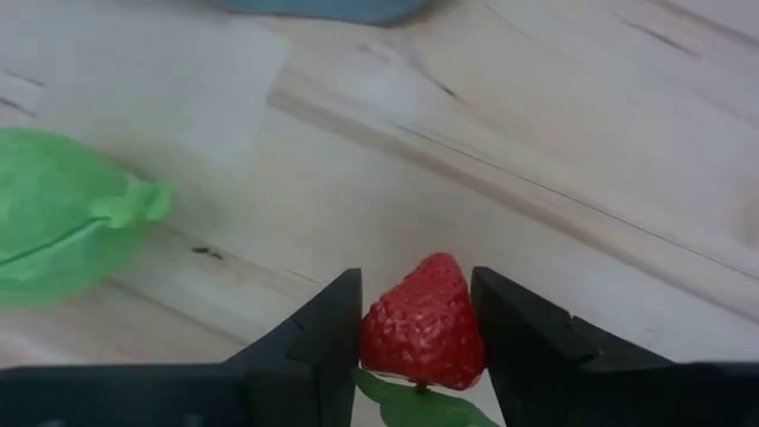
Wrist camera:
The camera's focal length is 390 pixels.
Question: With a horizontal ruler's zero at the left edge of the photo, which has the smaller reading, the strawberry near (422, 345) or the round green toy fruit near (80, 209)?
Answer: the round green toy fruit

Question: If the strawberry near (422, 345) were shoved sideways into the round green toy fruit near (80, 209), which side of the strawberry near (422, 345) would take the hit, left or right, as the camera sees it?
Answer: left

